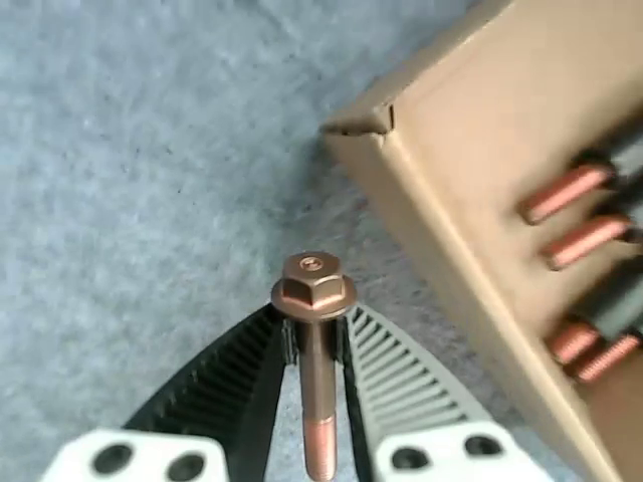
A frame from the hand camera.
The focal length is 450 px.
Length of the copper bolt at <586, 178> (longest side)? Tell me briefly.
3.2cm end to end.

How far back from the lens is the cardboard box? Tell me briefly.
About 15.2cm from the camera.

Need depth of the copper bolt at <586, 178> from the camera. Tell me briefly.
Looks like 15.4cm.

